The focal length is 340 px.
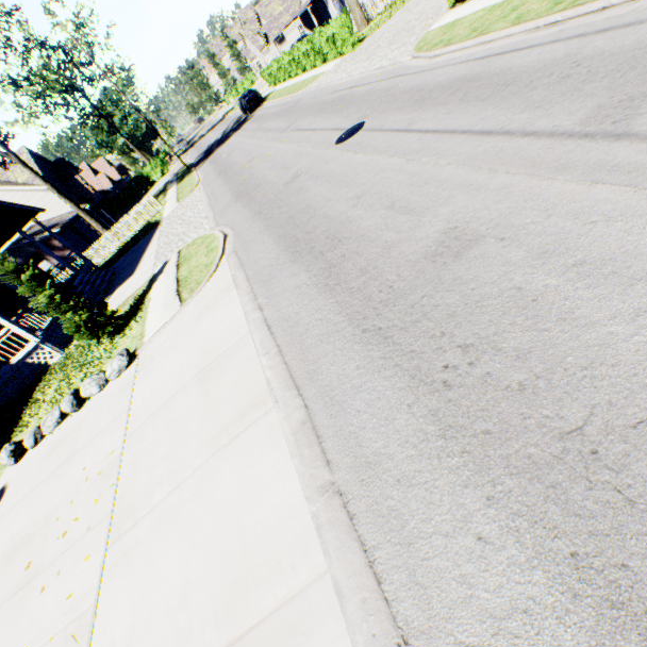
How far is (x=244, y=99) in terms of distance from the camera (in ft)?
109

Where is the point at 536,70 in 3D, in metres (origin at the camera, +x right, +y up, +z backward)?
(4.07, 4.82, -6.59)

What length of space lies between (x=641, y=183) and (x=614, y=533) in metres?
3.57

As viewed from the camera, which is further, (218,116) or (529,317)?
(218,116)

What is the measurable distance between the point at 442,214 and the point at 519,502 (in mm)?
4174

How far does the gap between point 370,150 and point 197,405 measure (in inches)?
293

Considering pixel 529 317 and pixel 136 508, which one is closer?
pixel 529 317

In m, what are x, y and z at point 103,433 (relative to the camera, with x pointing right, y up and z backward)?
(-4.70, -2.36, -7.24)

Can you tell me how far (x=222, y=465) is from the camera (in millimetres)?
4440

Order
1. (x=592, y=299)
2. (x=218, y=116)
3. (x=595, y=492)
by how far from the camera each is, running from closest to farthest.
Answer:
(x=595, y=492) → (x=592, y=299) → (x=218, y=116)

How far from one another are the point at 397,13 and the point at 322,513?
27.8 metres

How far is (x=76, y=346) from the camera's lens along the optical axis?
13766 mm

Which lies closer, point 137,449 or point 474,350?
point 474,350

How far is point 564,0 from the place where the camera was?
7674 millimetres

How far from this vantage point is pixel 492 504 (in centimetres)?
258

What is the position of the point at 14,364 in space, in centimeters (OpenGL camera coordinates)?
(-1249, -166, -1371)

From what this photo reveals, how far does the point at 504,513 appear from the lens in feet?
8.22

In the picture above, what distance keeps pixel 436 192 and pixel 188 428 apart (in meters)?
5.68

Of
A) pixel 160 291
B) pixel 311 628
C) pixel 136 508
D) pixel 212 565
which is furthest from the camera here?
pixel 160 291

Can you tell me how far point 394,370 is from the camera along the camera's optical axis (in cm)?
392

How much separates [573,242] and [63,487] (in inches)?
370

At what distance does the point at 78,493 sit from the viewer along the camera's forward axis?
6.26m

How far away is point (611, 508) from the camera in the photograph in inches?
87.1
